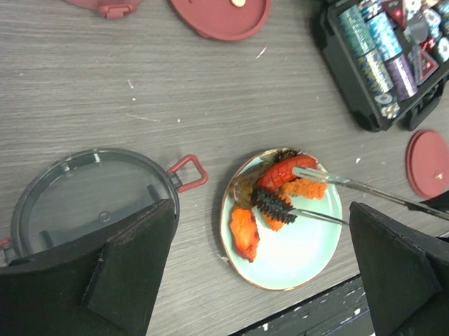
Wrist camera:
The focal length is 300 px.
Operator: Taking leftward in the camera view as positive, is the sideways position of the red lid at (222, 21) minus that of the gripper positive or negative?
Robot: Positive.
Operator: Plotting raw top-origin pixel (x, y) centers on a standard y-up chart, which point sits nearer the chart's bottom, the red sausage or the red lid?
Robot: The red lid.
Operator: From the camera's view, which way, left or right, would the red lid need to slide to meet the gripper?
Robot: Right.
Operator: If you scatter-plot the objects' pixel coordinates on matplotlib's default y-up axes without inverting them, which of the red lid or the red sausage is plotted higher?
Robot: The red sausage.
